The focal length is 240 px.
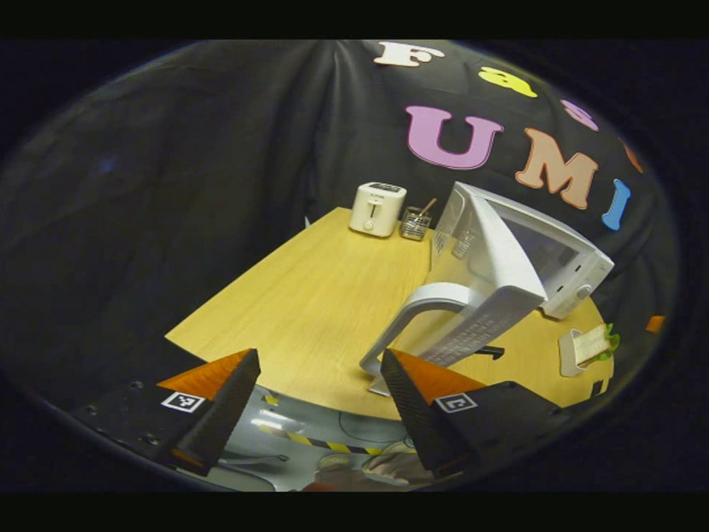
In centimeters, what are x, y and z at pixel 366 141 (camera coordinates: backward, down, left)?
(-73.9, -50.4, -5.9)

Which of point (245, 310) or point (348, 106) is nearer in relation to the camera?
point (245, 310)

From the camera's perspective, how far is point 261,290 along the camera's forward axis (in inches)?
15.85

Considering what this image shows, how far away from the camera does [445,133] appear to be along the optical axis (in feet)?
2.112

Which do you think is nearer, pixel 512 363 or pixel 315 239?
pixel 512 363

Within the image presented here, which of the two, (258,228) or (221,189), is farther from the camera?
(258,228)

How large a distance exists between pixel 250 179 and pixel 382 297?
49.8 cm

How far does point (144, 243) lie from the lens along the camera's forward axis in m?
0.336

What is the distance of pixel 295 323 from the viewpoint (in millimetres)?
351

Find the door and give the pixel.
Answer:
[484,273]

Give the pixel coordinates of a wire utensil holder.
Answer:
[415, 223]

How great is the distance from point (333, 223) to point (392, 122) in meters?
0.473

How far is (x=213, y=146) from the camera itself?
40.9 cm

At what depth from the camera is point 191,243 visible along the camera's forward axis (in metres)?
0.467

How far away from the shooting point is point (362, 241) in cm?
67.5

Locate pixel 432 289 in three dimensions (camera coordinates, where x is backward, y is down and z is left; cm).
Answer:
(-15.9, 1.8, -5.5)

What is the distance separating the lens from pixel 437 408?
0.073m

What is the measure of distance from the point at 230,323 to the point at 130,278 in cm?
27.7

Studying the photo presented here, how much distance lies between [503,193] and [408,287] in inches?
23.11

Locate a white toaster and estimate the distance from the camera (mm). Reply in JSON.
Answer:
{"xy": [377, 209], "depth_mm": 644}
